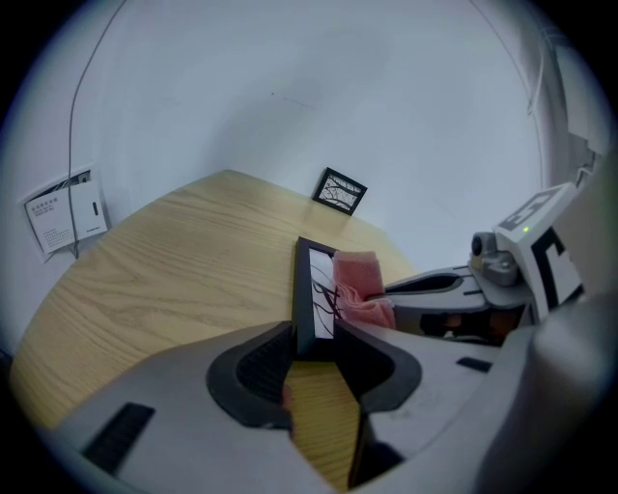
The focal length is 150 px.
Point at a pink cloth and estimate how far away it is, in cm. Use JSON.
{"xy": [357, 270], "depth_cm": 13.7}
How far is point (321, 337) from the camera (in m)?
0.109
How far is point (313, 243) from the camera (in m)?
0.208
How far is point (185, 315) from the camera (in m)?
0.079
